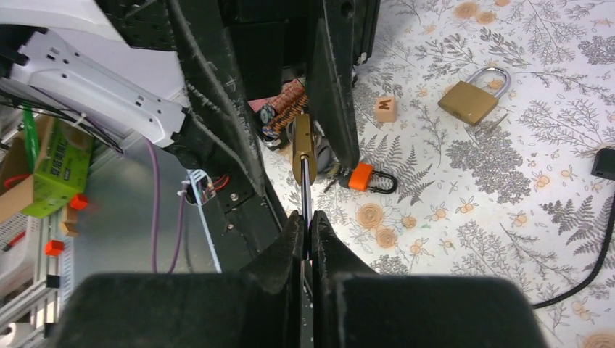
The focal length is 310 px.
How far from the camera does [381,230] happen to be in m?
0.452

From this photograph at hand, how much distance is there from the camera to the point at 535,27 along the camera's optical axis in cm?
48.7

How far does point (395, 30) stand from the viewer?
0.599m

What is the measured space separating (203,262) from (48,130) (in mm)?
517

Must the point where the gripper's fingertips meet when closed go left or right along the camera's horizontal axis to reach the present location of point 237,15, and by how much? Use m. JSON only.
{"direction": "left", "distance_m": 0.039}

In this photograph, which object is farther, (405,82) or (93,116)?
(93,116)

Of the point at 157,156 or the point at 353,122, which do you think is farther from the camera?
the point at 157,156

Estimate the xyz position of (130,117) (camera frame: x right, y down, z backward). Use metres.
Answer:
(-0.255, -0.086, -0.443)

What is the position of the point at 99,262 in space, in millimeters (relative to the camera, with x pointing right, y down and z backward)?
(-445, 180, -656)

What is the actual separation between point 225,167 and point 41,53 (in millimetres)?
301

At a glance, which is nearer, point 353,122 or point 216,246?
point 353,122

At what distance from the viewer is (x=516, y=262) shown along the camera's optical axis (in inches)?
14.70

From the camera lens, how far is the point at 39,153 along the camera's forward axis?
686 millimetres

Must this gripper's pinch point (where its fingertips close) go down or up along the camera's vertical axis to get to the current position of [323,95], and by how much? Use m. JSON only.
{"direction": "up", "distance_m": 0.065}

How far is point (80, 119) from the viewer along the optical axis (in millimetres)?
703

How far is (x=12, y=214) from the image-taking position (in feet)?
2.181

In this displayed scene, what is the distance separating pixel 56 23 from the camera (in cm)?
28.4

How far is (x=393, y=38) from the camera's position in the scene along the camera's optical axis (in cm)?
59.2

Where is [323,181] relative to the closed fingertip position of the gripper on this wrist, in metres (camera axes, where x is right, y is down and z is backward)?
(0.023, -0.012, -0.374)

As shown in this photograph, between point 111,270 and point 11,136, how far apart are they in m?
0.781

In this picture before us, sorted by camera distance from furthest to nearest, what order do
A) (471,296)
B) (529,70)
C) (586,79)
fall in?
(529,70)
(586,79)
(471,296)

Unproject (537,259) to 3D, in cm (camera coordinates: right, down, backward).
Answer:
(26.7, 9.7, -36.6)

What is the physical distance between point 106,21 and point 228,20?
158 mm

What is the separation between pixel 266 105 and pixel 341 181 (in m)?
0.221

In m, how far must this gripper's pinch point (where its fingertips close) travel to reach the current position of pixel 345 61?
0.081

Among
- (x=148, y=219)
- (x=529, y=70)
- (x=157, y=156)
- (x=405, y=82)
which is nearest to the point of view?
(x=529, y=70)

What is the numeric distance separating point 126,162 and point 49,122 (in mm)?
190
